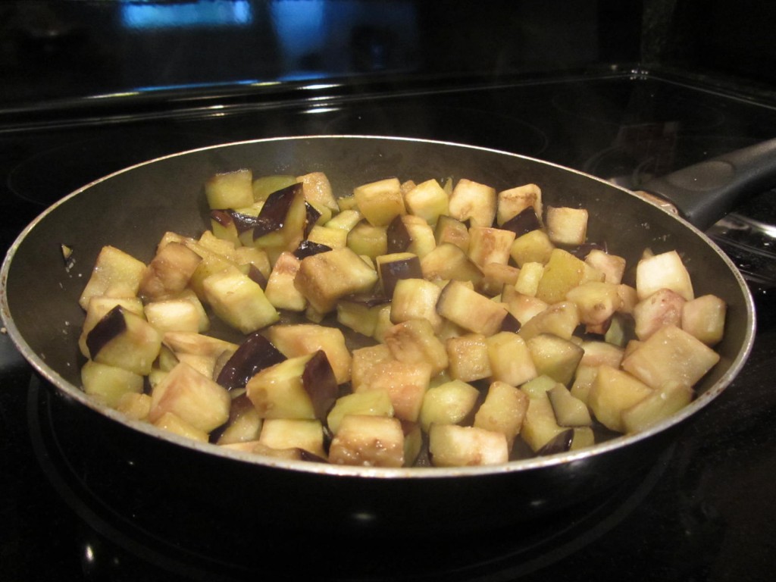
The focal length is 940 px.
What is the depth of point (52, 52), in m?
0.493
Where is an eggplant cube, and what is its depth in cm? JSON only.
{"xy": [671, 358], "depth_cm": 32.6}
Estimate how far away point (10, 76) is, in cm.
49.0
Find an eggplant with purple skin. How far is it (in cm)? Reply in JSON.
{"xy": [295, 388], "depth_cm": 30.2}
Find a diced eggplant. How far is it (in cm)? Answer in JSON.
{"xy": [124, 342], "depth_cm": 32.9}
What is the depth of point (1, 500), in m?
0.297
